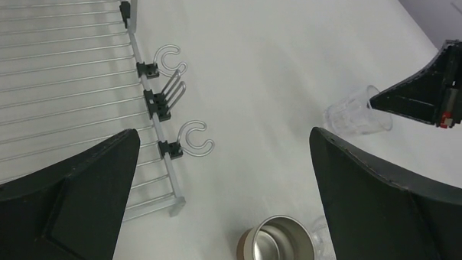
Question: If you want to line up with the cream cup @ (278, 250), is it a left or a right move?
Answer: right

Question: Approach-axis distance from fingertips to the cream cup @ (278, 250), please. (in m)
Answer: 0.017 m

